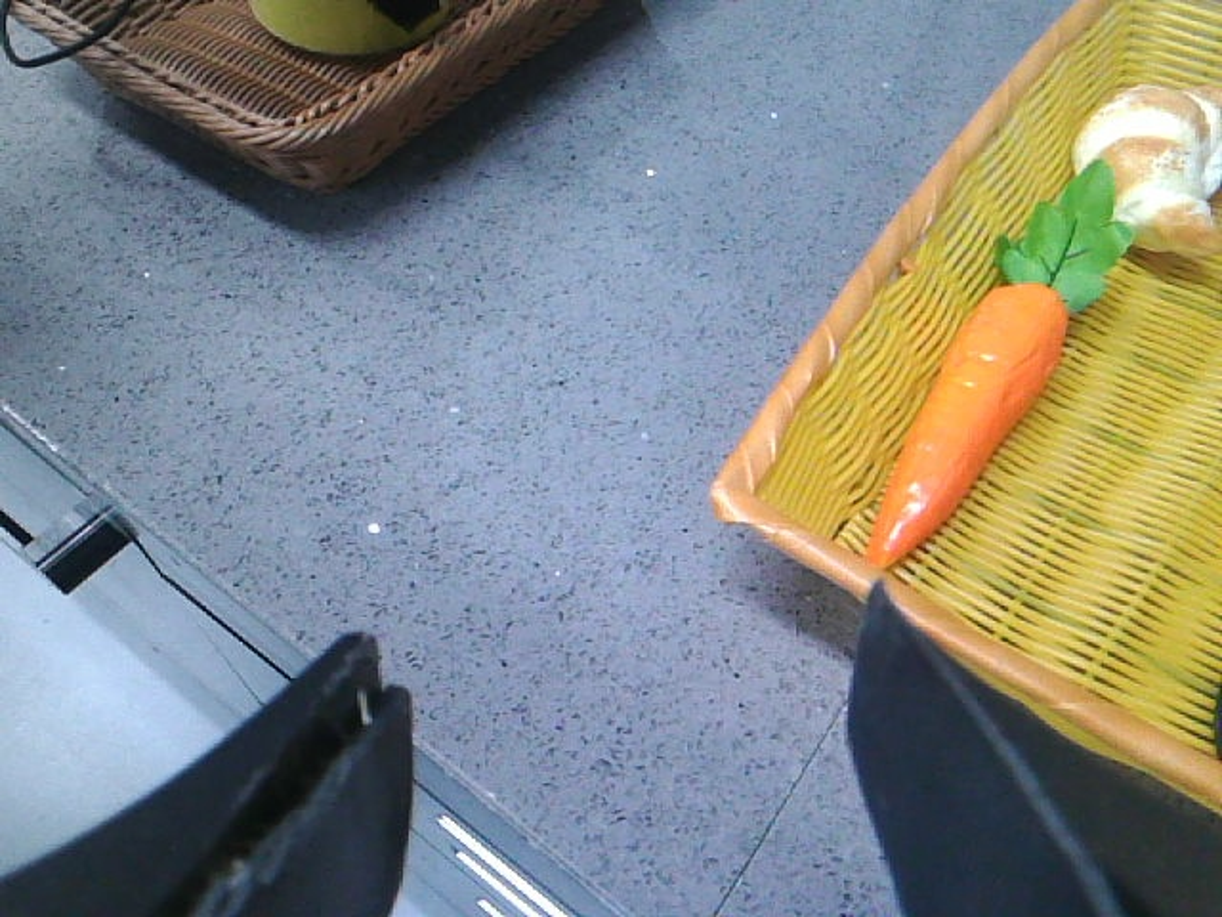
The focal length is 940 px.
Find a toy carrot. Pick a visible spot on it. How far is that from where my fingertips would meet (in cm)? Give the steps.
Where the fingertips would meet: pixel (629, 694), depth ≈ 11.7 cm
Toy carrot: pixel (1003, 354), depth ≈ 35.9 cm
Forward = object depth − fingertip depth = 35.9 − 11.7 = 24.2 cm
Right of the fingertips ≈ 14.8 cm
Down from the fingertips ≈ -6.3 cm
Straight-line distance = √(forward² + right² + down²) = √(24.2² + 14.8² + (-6.3)²) = 29.1 cm
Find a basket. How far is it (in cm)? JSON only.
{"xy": [1072, 583], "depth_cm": 34.1}
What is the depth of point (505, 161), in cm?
48.8
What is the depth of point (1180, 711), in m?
0.31
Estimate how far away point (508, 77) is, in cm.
53.0
